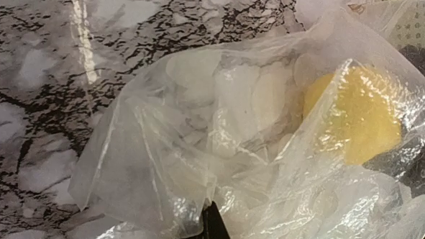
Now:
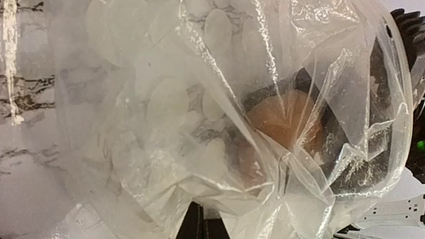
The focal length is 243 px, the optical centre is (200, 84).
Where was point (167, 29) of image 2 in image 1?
[256, 77]
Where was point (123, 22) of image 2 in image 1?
[219, 84]
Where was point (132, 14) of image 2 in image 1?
[226, 75]
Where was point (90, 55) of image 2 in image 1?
[198, 120]
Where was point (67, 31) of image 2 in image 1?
[176, 106]
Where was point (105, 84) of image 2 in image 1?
[212, 138]
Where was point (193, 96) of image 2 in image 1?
[283, 127]
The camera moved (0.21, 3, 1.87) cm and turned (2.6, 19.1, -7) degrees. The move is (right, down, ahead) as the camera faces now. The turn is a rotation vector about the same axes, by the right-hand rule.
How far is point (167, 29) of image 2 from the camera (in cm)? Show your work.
Same point in image 1: (256, 77)
Lens distortion: small
Corrected for the turn = (256, 77) rotated by (-2.6, -19.1, 7) degrees = (174, 90)
Parallax in y = 90 − 29 = 61 px
Pixels from centre = 90 − 84 = 6 px
Depth = (focal length × move down − pixels from centre × move ahead) / parallax = (243 × 3 − 6 × 1.87) / 61 = (729 − 11.22) / 61 = 717.78 / 61 = 11.8 cm
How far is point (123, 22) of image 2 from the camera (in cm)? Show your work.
Same point in image 1: (219, 84)
Lens distortion: too large to triangulate
Depth by eye ≈ 9.6 cm
